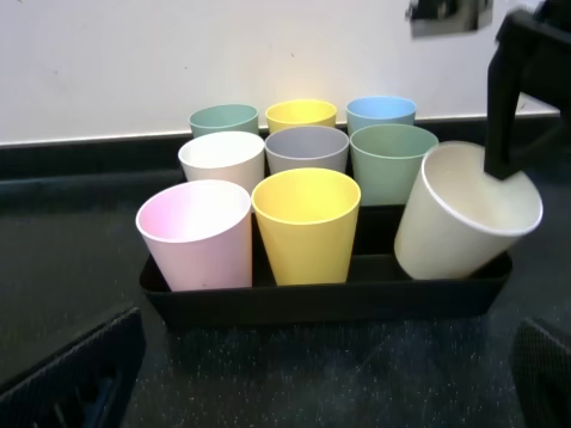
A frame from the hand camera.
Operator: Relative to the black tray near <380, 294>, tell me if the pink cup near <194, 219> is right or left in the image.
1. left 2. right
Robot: 1.
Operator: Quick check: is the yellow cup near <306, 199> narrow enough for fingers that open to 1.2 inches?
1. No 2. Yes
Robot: 1.
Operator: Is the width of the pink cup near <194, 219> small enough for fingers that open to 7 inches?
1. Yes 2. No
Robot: 1.
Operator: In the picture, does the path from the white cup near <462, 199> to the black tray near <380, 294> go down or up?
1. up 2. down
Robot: 2.
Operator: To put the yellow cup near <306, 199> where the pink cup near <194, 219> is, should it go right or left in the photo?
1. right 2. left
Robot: 2.
